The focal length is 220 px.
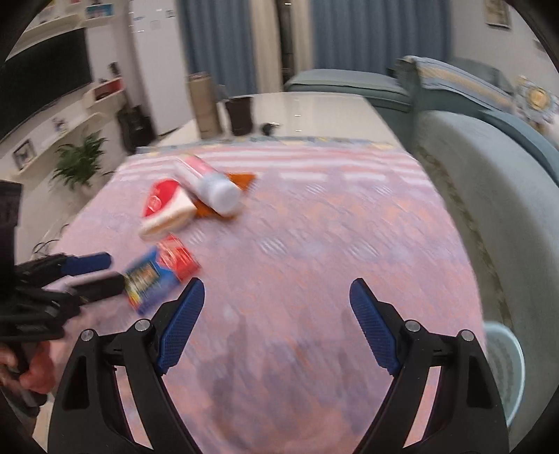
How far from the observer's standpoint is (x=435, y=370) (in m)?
0.115

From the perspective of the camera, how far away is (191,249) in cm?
24.3

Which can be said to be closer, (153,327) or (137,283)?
(153,327)

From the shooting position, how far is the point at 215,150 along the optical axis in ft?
1.461

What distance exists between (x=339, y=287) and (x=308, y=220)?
97 mm

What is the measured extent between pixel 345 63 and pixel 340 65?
0.054 meters

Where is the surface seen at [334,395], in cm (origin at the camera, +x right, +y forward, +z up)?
(4.2, 12.2, -12.7)

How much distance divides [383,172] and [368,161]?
0.136 feet

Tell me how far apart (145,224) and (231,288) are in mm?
160

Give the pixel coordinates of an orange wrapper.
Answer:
[240,179]

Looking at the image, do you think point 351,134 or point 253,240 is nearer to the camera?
point 253,240

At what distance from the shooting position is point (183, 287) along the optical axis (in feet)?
0.668

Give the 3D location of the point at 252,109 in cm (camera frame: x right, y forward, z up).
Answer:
(-6.8, 48.0, 29.5)

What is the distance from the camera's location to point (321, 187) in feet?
0.999

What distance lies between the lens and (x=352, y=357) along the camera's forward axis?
143 millimetres

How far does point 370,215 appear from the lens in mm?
252

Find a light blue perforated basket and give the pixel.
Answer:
(506, 366)

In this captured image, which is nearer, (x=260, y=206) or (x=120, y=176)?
(x=260, y=206)

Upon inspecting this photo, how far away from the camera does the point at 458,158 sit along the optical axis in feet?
1.730
